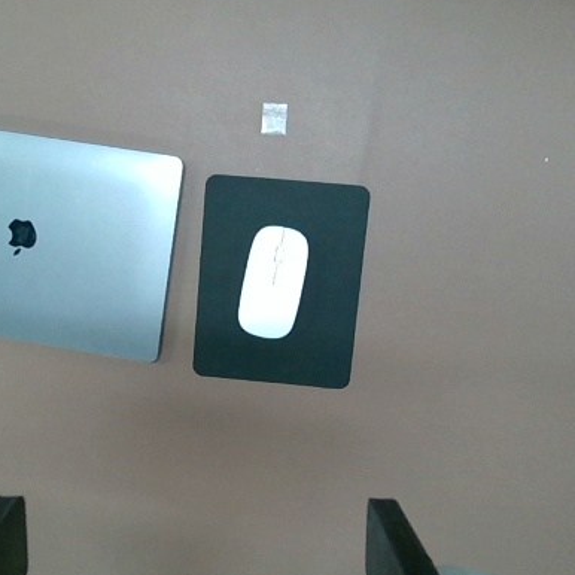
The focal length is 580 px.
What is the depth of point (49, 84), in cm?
57.2
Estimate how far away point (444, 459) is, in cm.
60.1
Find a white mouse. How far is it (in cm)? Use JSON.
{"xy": [270, 294], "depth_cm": 58.7}
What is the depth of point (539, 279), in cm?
56.8
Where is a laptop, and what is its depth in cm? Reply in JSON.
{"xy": [32, 239], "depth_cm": 58.5}
